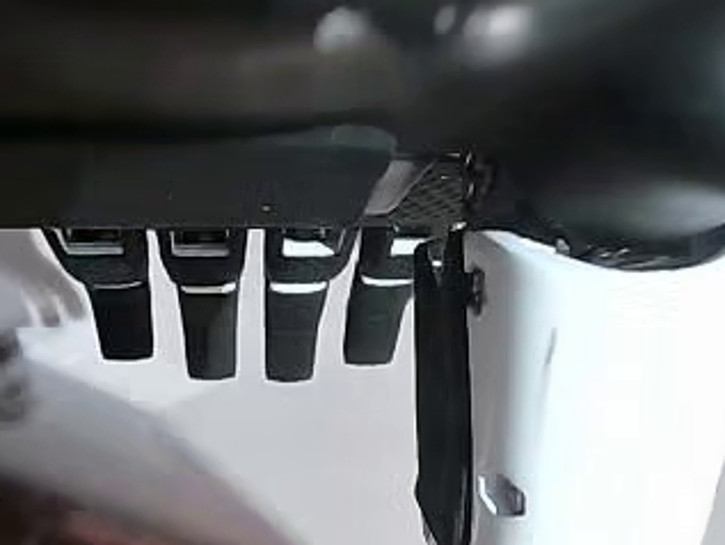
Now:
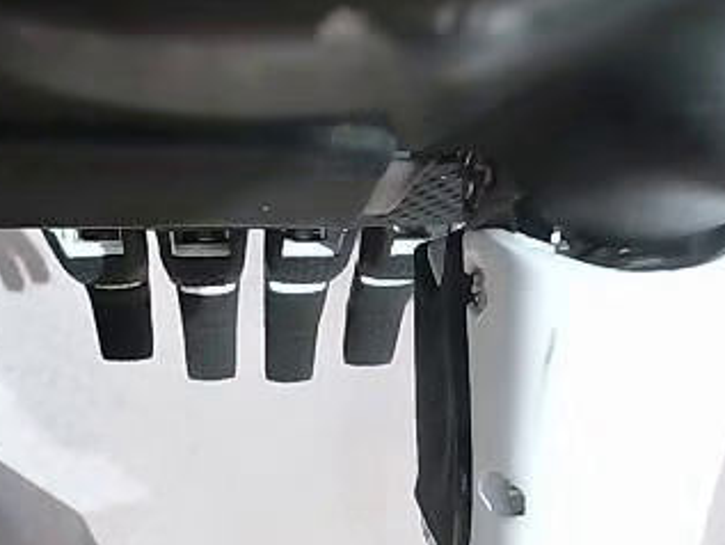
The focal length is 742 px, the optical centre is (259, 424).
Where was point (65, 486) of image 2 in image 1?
[136, 386]
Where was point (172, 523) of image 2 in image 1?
[249, 404]
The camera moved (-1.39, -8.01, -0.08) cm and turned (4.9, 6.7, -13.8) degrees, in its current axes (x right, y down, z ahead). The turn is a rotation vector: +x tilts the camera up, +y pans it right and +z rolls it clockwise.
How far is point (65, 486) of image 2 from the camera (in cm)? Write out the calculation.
Same point in image 1: (136, 386)
Lens distortion: small
With the camera's turn undone = (136, 386) rotated by (-4.9, -6.7, 13.8) degrees = (51, 409)
Parallax in y = 409 - 486 = -77 px
Pixels from centre = 409 - 424 = -15 px
Depth = (focal length * move down - pixels from centre * move ahead) / parallax = (742 * (-8.01) - (-15) * (-0.08)) / (-77) = (-5943.42 - 1.2) / (-77) = -5944.62 / (-77) = 77.2 cm
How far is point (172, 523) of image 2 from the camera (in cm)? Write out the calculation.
Same point in image 1: (249, 404)
Lens distortion: small
With the camera's turn undone = (249, 404) rotated by (-4.9, -6.7, 13.8) degrees = (160, 455)
Parallax in y = 455 - 523 = -68 px
Pixels from centre = 455 - 424 = 31 px
Depth = (focal length * move down - pixels from centre * move ahead) / parallax = (742 * (-8.01) - 31 * (-0.08)) / (-68) = (-5943.42 - (-2.48)) / (-68) = -5940.94 / (-68) = 87.4 cm
